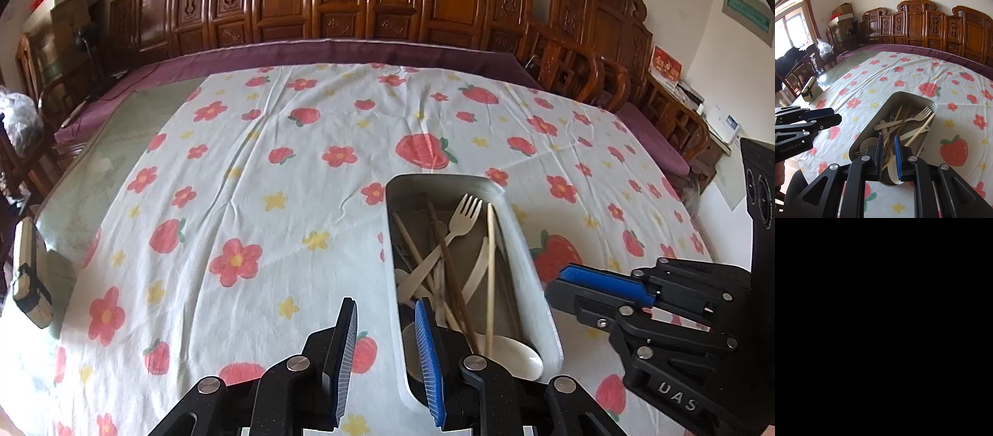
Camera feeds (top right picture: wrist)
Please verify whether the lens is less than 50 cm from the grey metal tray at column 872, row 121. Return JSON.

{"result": true}

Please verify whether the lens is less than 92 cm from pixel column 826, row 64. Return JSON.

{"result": false}

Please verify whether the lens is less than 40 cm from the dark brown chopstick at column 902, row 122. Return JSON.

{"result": true}

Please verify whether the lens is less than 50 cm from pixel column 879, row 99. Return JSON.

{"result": true}

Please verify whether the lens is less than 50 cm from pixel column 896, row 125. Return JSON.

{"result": true}

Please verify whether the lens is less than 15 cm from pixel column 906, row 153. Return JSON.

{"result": true}

